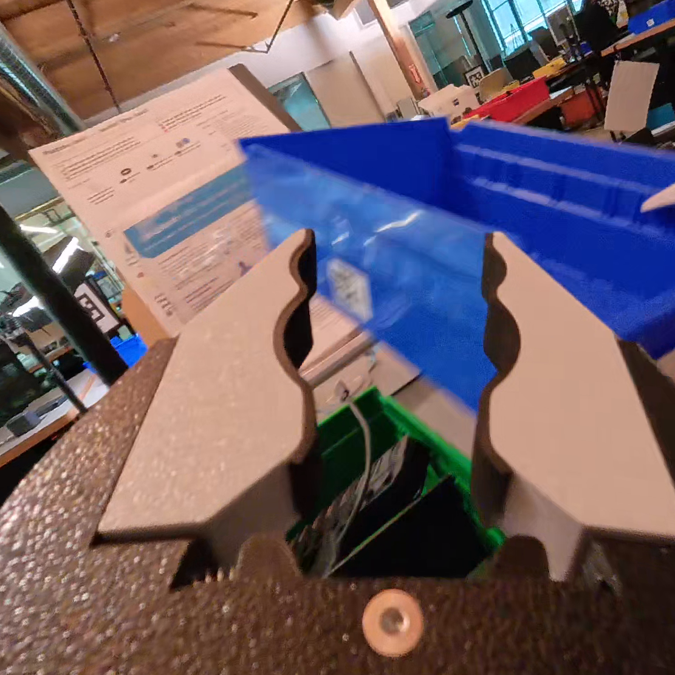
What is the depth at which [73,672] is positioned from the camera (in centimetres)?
5.5

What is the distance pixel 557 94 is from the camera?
2039 millimetres

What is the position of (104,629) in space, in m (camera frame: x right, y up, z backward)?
(-0.024, -0.031, -0.060)

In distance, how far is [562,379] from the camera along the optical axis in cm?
8.2

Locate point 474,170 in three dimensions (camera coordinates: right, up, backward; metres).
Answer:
(0.129, 0.156, -0.423)

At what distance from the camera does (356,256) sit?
0.873 ft

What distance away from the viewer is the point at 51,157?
64.5 centimetres

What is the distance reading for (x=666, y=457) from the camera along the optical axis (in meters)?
0.068

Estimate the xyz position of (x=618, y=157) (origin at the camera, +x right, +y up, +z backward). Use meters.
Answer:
(0.200, 0.128, -0.309)

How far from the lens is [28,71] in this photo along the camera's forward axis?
13.057 feet

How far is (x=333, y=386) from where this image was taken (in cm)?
75.0

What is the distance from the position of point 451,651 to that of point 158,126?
737mm

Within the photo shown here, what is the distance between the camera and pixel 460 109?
8.076ft
